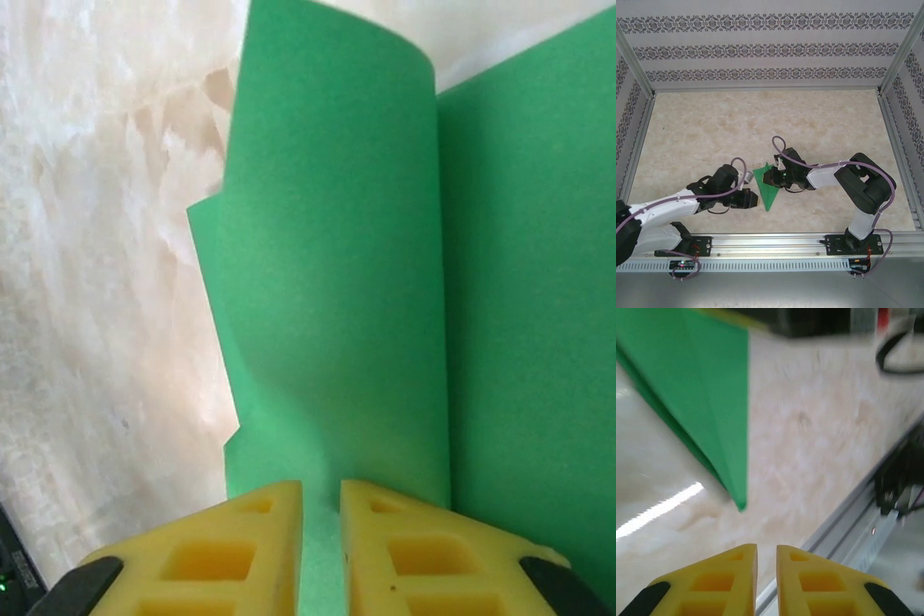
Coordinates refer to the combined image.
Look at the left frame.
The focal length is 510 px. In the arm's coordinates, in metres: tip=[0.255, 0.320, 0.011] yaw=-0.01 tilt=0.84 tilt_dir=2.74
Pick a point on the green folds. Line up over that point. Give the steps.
Green folds: pixel (334, 296)
Spot straight below the gripper: (324, 503)
Offset right in the image ≈ 0.013 m
Offset up in the image ≈ 0.041 m
Image right, in the arm's axes = (cos(yaw), sin(yaw)) = (cos(-0.01), sin(-0.01)) = (1.000, -0.010)
Image up, in the arm's axes = (-sin(yaw), cos(yaw)) = (0.010, 1.000)
Move = offset right × image right + offset up × image up = 0.013 × (1.000, -0.010) + 0.041 × (0.010, 1.000) = (0.013, 0.041) m
Goal = tip + move = (0.255, 0.320) + (0.013, 0.041) = (0.268, 0.361) m
Length of the move = √(0.013² + 0.041²) = 0.043 m
Lined up to begin with (within 0.02 m)? 0.043 ≥ 0.02, so no
